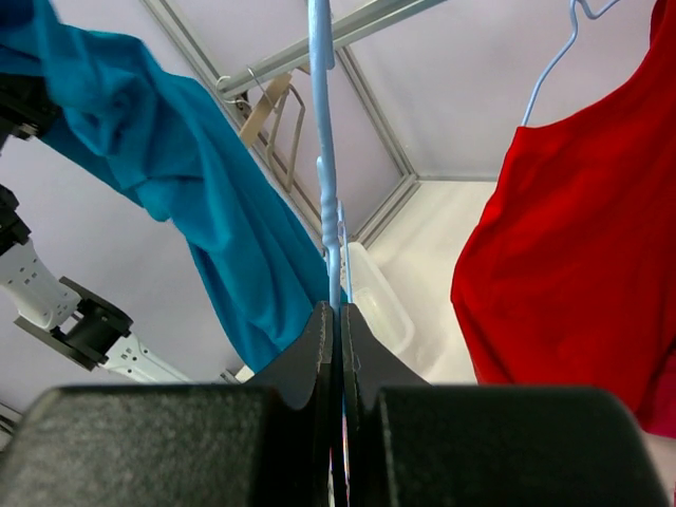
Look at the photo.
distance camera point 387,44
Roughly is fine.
I'd estimate 92 centimeters.
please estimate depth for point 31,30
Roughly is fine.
32 centimeters or so.
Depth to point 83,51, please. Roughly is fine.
Approximately 32 centimeters.
